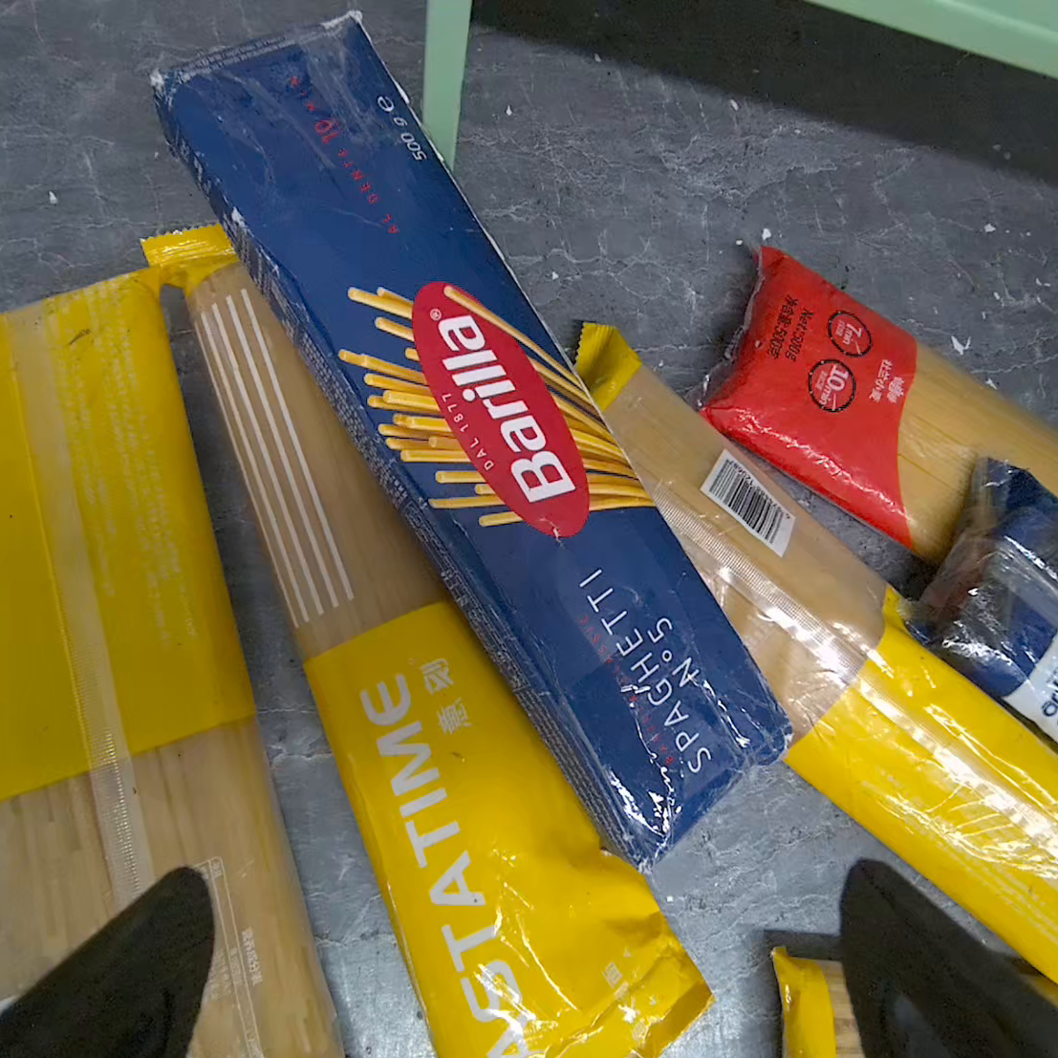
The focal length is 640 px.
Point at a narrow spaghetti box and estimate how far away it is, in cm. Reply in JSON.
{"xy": [456, 392], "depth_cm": 19.5}
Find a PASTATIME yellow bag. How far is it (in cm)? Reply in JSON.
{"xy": [551, 969], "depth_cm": 19.5}
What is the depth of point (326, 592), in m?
0.206
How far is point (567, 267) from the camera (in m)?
0.283
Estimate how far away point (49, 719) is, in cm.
18.2
